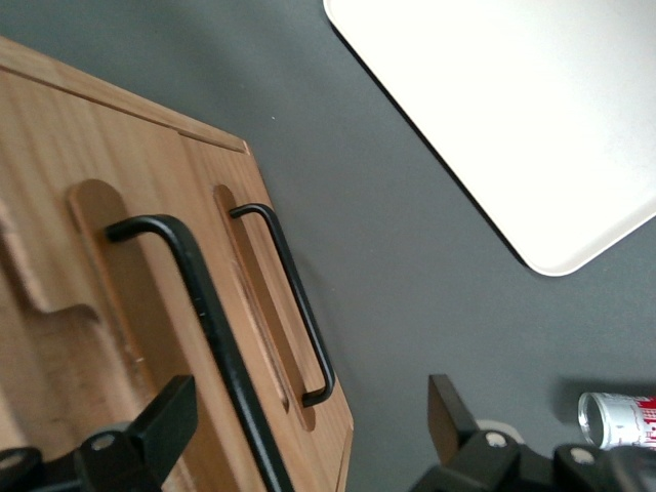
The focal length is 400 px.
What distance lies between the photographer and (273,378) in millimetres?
287

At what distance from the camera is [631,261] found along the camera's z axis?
0.390m

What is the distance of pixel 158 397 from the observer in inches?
4.80

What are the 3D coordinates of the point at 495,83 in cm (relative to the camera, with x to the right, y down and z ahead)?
(15.9, -15.9, 38.2)

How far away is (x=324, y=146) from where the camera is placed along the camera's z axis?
0.415 meters

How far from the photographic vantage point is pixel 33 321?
0.418 ft

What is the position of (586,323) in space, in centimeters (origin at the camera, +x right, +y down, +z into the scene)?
(26.3, 8.0, 40.5)

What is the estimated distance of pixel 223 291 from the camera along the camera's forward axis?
0.835ft

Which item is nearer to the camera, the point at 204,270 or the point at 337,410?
the point at 204,270

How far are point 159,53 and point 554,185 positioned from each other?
1.424 feet

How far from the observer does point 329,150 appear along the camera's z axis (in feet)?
1.362

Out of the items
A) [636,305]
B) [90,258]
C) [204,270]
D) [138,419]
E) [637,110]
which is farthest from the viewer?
[636,305]

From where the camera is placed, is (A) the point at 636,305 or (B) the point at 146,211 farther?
(A) the point at 636,305

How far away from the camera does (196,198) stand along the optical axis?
0.263m

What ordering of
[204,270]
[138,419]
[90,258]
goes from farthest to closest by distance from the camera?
[204,270] → [90,258] → [138,419]

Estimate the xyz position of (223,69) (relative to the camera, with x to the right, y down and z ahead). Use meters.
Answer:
(-0.115, -0.189, 0.417)

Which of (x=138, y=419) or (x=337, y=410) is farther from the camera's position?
(x=337, y=410)

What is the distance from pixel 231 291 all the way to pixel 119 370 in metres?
0.114

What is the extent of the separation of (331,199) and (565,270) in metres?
0.250

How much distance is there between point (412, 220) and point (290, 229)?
13.2 cm

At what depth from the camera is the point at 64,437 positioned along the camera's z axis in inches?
4.93

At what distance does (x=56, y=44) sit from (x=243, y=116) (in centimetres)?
22.9

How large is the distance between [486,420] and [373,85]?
382 mm
